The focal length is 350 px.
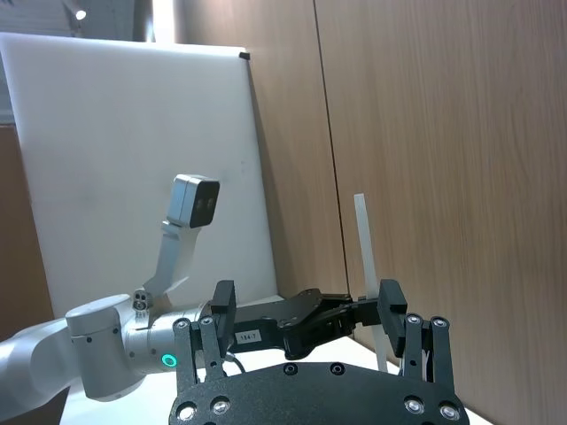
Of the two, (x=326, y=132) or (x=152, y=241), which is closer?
(x=326, y=132)

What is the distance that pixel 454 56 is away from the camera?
0.387 m

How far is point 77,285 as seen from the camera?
2.502ft

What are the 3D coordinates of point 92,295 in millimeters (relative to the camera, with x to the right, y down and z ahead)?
(-433, 186, 776)

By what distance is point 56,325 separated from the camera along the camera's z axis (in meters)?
0.333

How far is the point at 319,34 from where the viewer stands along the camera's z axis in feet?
2.010

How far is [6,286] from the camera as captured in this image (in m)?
0.732

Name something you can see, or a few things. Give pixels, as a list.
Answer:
- straw [365, 243]

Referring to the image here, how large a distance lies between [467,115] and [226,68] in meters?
0.678

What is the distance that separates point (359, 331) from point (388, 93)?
433 millimetres

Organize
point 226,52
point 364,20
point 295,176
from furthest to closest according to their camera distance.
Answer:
point 226,52
point 295,176
point 364,20

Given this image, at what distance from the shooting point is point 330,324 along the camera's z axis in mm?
259

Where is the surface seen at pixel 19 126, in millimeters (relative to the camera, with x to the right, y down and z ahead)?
(-546, -178, 707)

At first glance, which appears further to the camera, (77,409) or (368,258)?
(77,409)

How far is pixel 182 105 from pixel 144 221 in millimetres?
297

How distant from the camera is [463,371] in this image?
1.499 ft

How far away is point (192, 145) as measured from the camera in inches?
34.11

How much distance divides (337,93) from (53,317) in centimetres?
74.8
